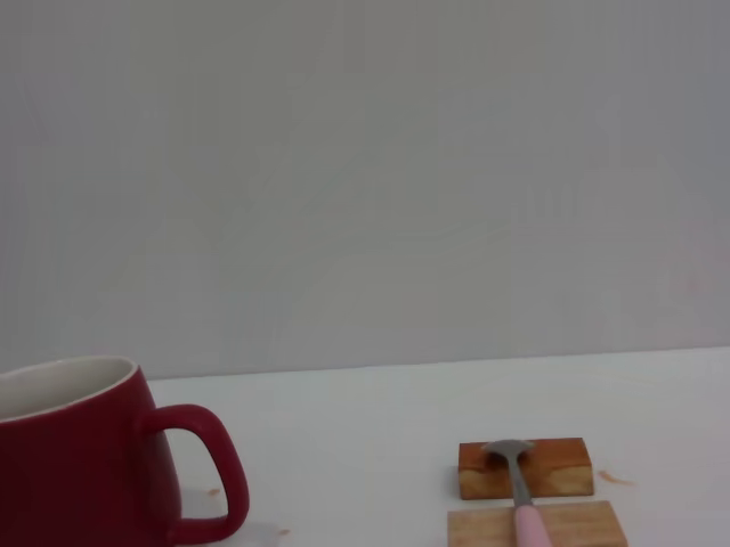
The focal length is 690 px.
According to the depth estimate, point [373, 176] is 500 mm from the camera.
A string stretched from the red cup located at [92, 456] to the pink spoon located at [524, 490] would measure 173 mm.
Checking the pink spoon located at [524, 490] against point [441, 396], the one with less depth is the pink spoon located at [524, 490].
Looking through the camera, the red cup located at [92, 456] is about 273 mm away.
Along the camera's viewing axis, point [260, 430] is 447 mm out.
